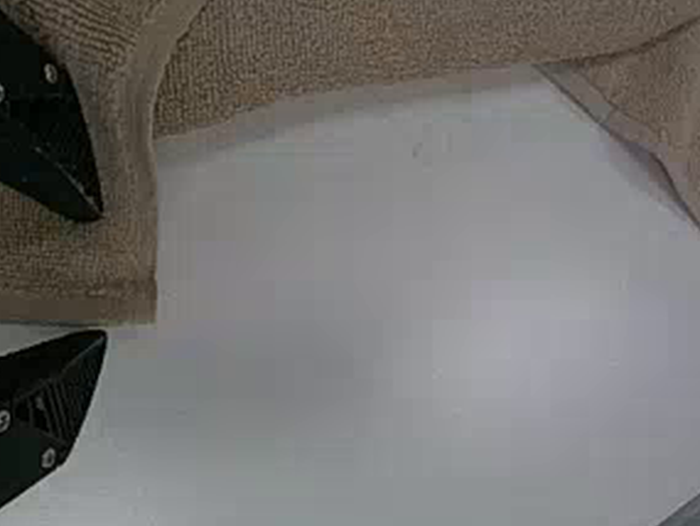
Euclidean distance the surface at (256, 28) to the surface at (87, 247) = 3.8 inches.
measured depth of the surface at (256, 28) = 7.3 inches.
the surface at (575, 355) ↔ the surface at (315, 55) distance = 8.6 inches.
